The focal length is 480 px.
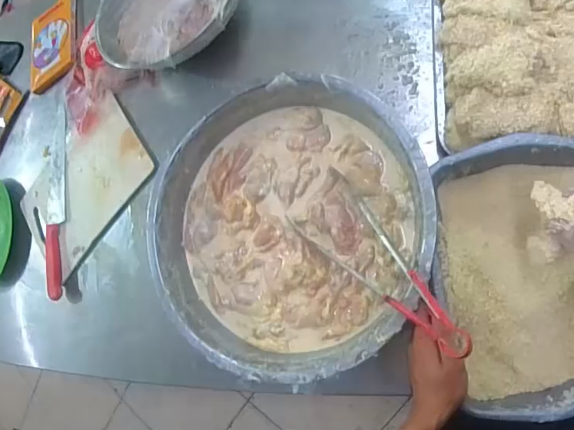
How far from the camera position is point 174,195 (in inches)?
25.31

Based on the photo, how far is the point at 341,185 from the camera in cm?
60.3

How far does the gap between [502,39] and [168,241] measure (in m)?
0.515

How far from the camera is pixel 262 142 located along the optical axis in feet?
2.122

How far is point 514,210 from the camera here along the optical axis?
1.867ft

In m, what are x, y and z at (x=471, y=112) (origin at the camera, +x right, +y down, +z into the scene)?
(0.218, -0.130, 0.540)

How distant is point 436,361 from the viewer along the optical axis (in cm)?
47.8

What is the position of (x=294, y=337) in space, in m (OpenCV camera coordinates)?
(0.005, 0.157, 0.609)

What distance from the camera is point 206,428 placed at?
152.5 cm

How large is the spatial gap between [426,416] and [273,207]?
327 millimetres

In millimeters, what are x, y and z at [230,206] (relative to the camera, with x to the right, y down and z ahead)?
(-77, -12, 644)

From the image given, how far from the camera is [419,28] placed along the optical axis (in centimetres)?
67.1

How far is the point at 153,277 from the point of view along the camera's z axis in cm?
61.0

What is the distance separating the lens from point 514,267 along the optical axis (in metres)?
0.538
